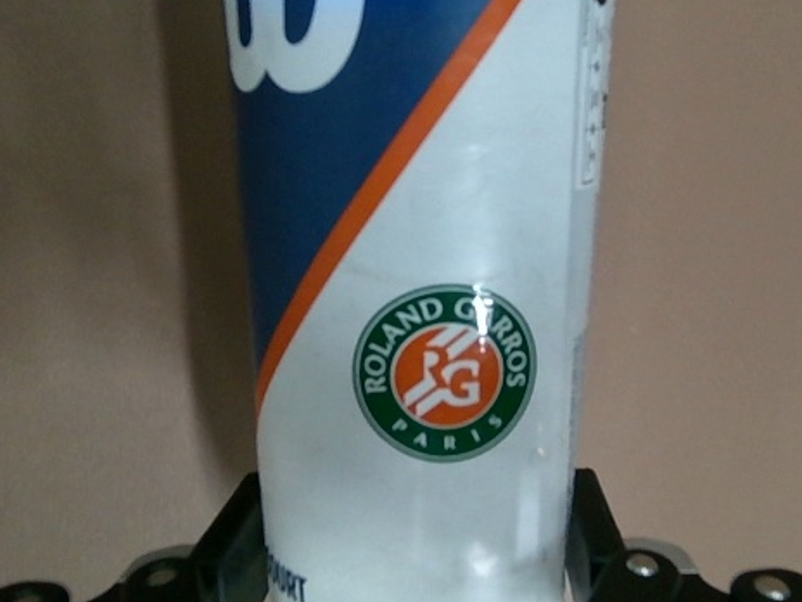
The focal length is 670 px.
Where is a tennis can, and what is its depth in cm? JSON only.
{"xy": [410, 272], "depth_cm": 10.3}
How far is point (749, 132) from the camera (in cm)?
24.8
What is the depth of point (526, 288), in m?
0.109
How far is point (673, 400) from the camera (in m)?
0.268
